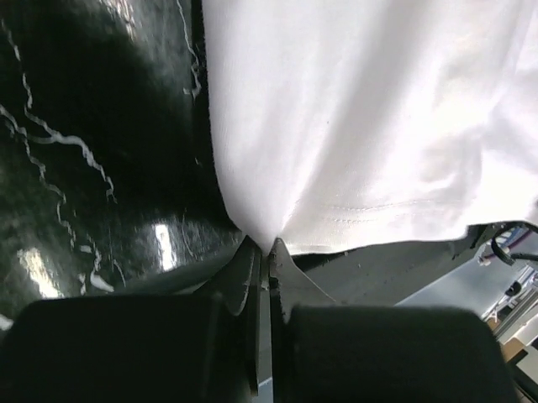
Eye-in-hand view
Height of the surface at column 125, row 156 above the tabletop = 0.0 cm
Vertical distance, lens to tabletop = 10.1 cm
